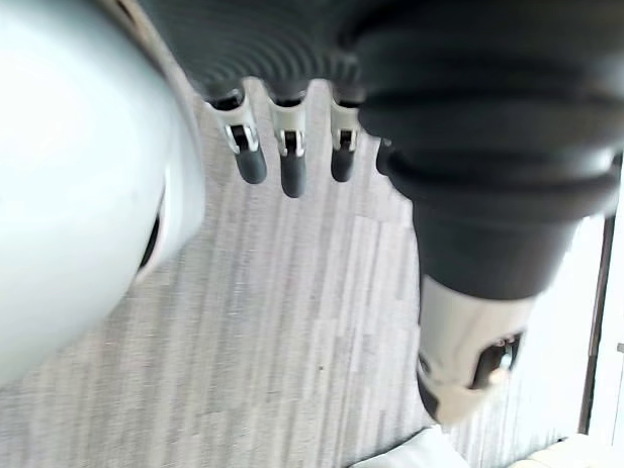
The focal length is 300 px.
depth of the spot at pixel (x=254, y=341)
approximately 66.2 cm
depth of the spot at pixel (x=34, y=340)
approximately 12.0 cm
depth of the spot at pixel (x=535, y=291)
approximately 6.9 cm
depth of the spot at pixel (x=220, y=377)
approximately 62.7 cm
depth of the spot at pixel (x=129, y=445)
approximately 54.5 cm
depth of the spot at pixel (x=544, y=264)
approximately 6.5 cm
